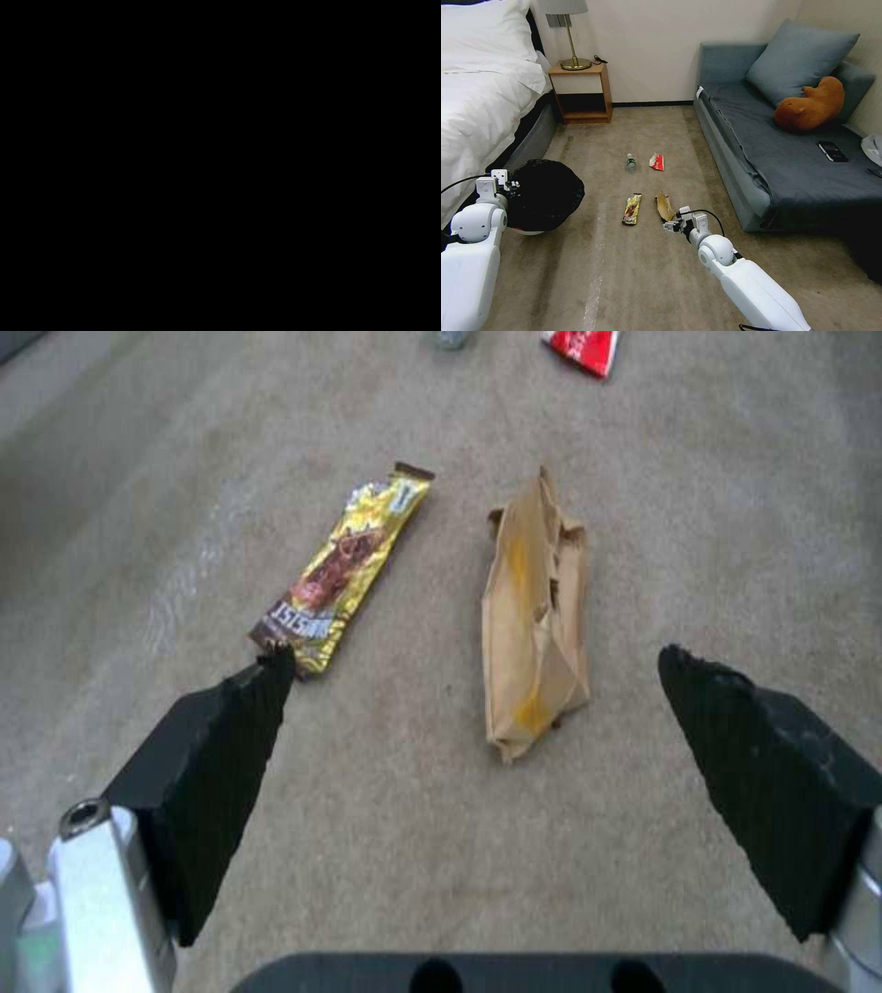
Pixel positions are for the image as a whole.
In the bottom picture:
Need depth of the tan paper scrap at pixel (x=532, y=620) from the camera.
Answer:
Its depth is about 31.4 centimeters.
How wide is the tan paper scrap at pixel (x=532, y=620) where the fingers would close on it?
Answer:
Best guess: 9.1 centimeters.
